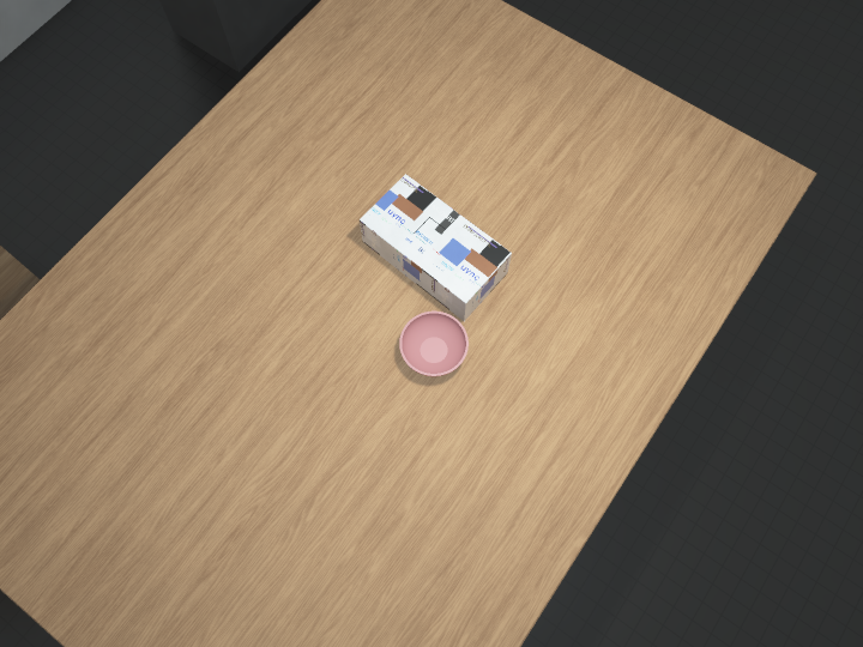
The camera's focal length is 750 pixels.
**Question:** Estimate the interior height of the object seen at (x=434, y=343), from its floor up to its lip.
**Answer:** Around 0.033m

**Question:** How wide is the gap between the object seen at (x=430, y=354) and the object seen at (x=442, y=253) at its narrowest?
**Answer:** Around 0.016m

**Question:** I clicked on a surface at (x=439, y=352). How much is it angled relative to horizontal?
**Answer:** Around 1 deg

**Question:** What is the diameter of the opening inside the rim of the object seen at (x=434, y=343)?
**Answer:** Around 0.101m

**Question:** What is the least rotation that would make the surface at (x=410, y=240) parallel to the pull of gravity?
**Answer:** Around 90 deg

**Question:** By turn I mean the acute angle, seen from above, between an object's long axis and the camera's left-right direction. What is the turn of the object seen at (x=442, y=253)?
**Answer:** Around 41 deg

